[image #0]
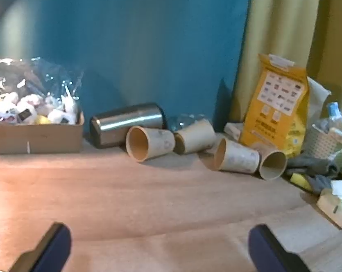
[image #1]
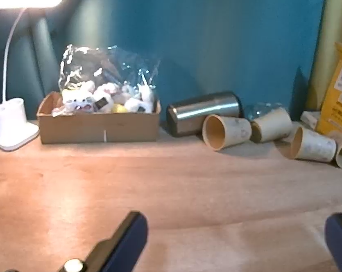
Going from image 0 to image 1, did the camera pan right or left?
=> left
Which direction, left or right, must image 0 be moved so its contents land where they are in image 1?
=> right
